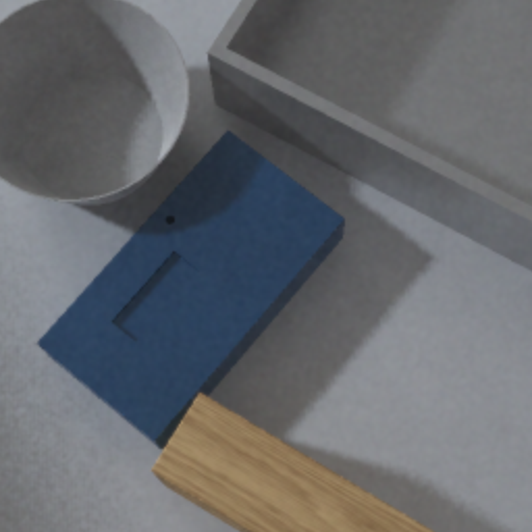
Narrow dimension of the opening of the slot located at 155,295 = 2 cm
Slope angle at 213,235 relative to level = 0 deg
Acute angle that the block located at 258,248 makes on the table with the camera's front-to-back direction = 44 deg
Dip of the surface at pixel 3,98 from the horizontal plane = 70 deg
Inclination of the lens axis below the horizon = 71 deg
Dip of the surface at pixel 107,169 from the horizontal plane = 0 deg
